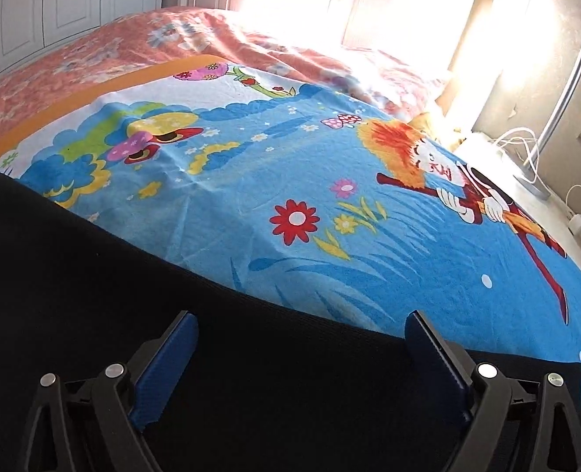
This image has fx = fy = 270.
How far is the spot at 417,142 from where the picture was taken in millimeters? Tell me briefly.
Answer: 299 millimetres from the camera.
Judging by depth only, is the spot at 279,374 nearer to the viewer than the spot at 159,359?
Answer: no
Measure how far the pants at 127,302 and the spot at 253,247 are from each other. Give it in millimeters. Tell me briefly.
Answer: About 80 millimetres, straight-line.
In this picture, how far from the camera is the pants at 127,302 in millimeters? Tell me briefly.
Answer: Looks like 110 millimetres.
is the camera less than 300 millimetres away from the spot at 253,247
Answer: yes
Work out how far the spot at 180,299 is from the camera's viewpoint. Give it in millimeters. Tell me briefly.
Answer: Somewhere near 113 millimetres.
Depth-wise, which is further back, the spot at 432,357 or the spot at 192,357? Tell me briefly.
Answer: the spot at 192,357
